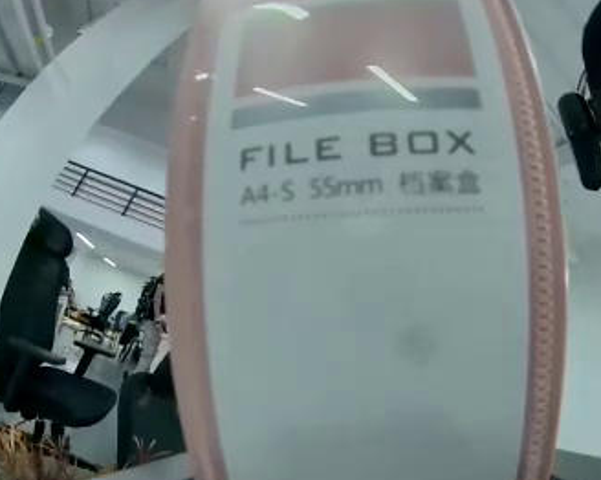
The surface at (367, 52) closer than the surface at (581, 173)? Yes or no? yes
Find the depth of the surface at (281, 55). Give it in millimeters. Digits only. 59
At what distance from the camera does the surface at (493, 76) appear (millimeters)? Digits only. 47
depth of the surface at (272, 356)
Give it in millimeters. Digits only. 50
What's the camera depth reading for the surface at (125, 413) (millimeters)? Digits only. 686
